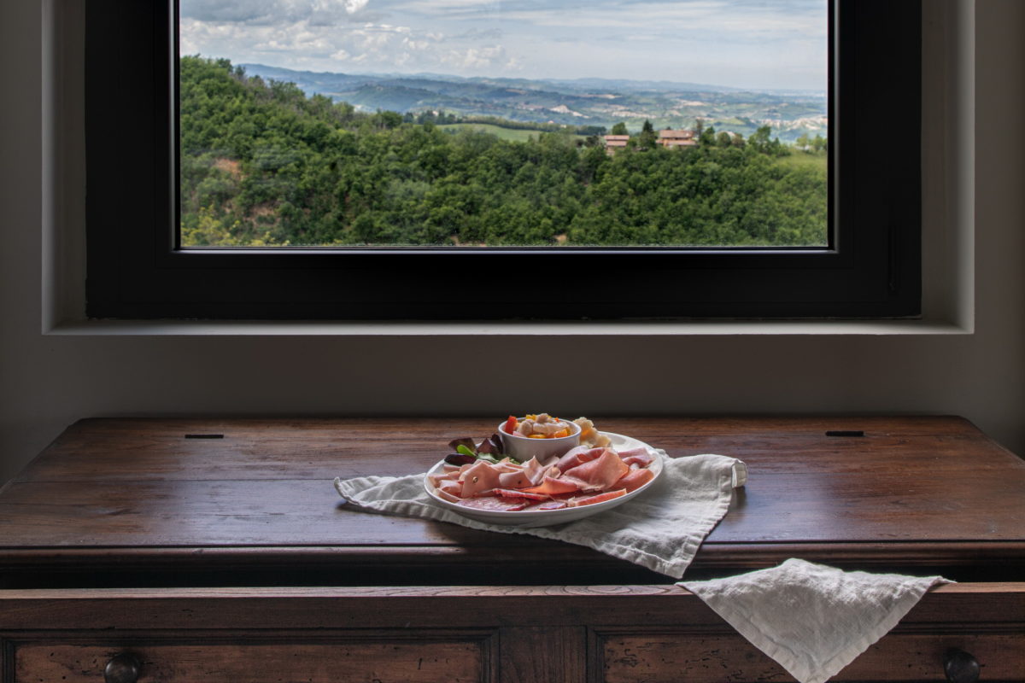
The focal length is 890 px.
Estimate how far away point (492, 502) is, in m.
0.915
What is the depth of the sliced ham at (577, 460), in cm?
98.6
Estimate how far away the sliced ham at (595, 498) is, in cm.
91.7
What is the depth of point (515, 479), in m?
0.941
